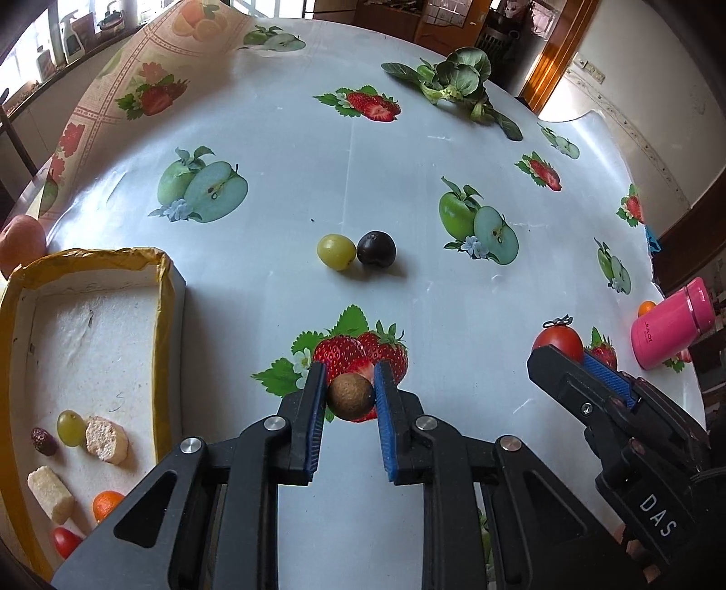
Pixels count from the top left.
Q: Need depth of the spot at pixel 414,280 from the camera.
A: about 20.4 centimeters
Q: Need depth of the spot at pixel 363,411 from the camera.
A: about 10.8 centimeters
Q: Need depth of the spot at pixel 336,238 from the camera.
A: about 18.4 centimeters
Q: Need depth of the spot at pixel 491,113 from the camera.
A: about 30.5 centimeters
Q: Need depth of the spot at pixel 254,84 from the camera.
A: about 23.3 centimeters
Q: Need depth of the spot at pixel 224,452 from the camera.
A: about 6.9 centimeters
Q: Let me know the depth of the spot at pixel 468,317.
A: about 19.9 centimeters
